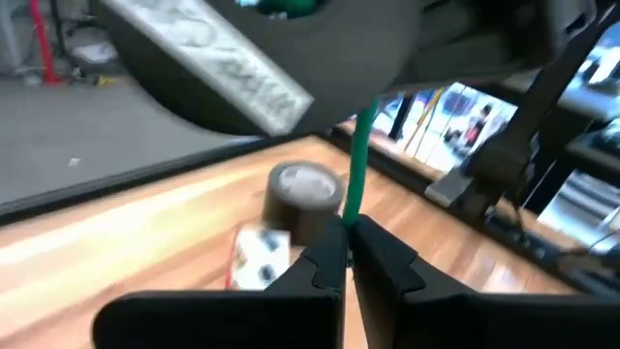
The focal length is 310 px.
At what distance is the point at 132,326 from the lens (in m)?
0.036

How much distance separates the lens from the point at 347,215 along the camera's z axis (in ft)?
0.332

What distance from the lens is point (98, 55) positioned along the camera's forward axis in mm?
2952

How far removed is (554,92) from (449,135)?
3.202 metres

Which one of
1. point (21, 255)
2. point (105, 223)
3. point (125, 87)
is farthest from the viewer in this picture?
point (125, 87)

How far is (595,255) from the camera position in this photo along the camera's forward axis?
0.464 metres

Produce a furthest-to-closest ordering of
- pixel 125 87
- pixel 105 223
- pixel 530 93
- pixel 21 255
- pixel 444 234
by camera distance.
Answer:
pixel 125 87 > pixel 444 234 > pixel 530 93 > pixel 105 223 > pixel 21 255

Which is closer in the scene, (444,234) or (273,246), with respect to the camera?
(273,246)

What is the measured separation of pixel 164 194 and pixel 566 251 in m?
0.632

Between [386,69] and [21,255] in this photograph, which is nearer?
[386,69]

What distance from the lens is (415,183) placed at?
2.050 feet

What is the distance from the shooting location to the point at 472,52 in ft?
0.347

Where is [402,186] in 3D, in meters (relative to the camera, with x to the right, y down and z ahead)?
(0.181, 0.018, 0.634)

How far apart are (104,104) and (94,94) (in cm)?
21.3

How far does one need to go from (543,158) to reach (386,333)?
94.6 cm

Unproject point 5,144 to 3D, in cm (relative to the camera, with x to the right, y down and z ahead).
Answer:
(-180.3, -19.1, 182.0)

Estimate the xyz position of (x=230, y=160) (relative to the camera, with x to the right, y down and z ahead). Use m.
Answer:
(-0.150, -0.031, 0.569)

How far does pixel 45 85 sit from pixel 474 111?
156.45 inches

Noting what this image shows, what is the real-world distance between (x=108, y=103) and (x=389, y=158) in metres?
2.664

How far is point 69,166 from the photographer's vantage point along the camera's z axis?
179.4 centimetres

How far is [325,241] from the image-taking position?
0.082 meters

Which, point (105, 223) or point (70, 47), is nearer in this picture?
point (105, 223)

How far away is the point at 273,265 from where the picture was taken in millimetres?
280
